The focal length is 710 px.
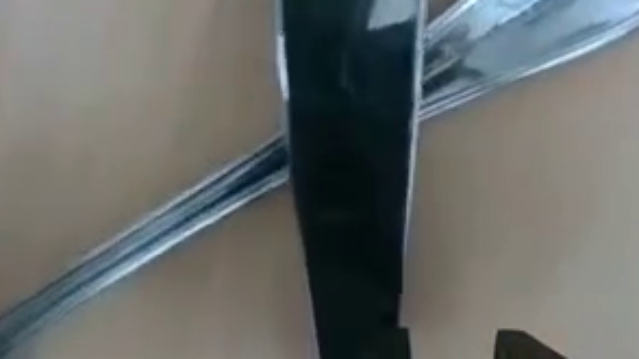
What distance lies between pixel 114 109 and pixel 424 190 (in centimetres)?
5.0

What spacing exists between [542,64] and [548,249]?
1.27 inches

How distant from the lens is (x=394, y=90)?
0.10 metres

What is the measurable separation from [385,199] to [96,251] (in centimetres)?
4.6

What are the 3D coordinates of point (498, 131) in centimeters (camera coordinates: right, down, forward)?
(3.0, -0.8, 11.6)

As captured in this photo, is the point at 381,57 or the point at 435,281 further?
the point at 435,281

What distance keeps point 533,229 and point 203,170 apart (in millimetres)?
57

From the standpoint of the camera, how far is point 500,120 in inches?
4.54

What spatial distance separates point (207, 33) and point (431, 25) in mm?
33

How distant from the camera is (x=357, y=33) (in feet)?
0.32

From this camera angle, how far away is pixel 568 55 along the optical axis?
11.3 cm

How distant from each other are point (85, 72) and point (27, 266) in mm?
31

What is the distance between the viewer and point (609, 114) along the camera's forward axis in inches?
4.63

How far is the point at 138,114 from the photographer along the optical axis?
108 millimetres

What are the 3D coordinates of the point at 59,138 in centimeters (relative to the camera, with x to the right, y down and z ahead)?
(-3.8, -0.6, 10.8)

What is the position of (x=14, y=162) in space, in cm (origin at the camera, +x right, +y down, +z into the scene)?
(-4.5, -0.2, 10.7)

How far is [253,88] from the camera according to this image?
4.31 inches

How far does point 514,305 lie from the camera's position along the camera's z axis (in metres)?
0.12

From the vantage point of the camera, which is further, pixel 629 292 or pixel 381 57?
pixel 629 292

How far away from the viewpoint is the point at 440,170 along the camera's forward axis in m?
0.12
